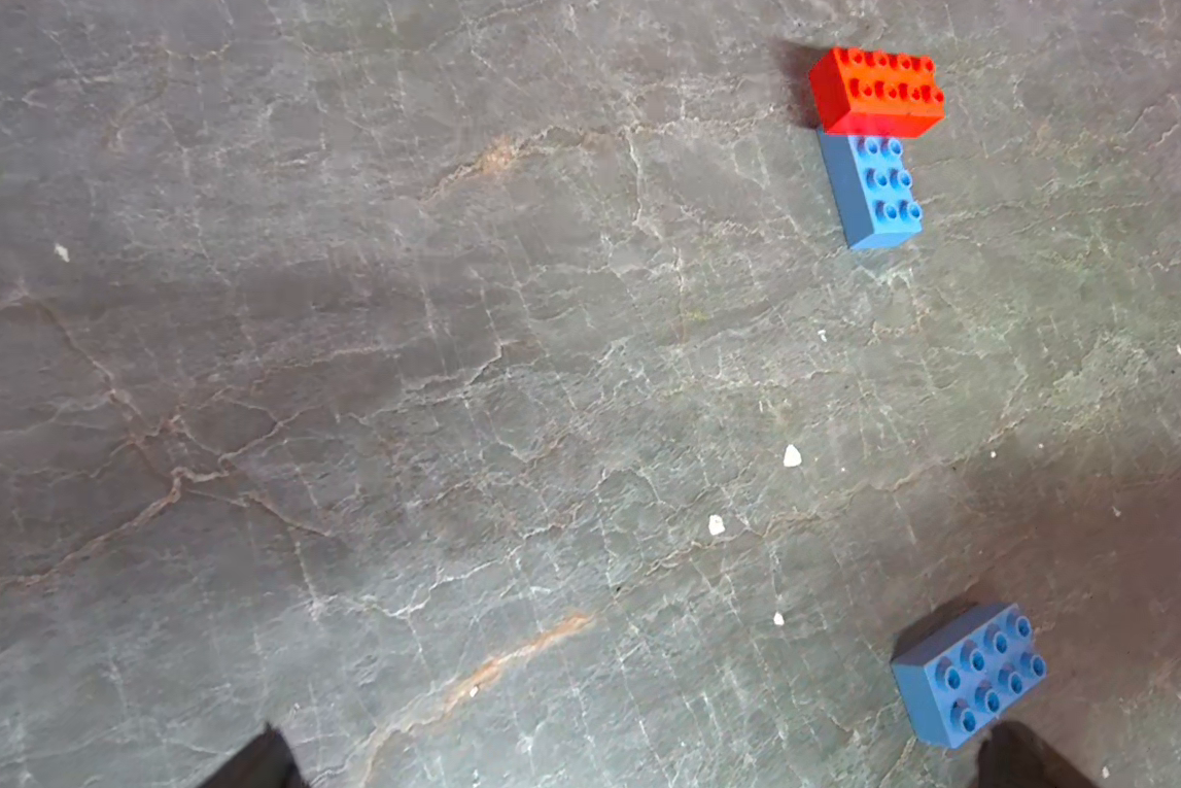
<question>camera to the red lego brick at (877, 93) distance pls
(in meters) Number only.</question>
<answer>0.324</answer>
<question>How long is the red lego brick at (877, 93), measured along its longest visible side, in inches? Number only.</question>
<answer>2.6</answer>
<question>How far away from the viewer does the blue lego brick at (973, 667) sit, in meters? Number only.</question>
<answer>0.283</answer>
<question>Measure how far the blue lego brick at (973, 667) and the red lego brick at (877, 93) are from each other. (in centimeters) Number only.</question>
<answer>23.9</answer>
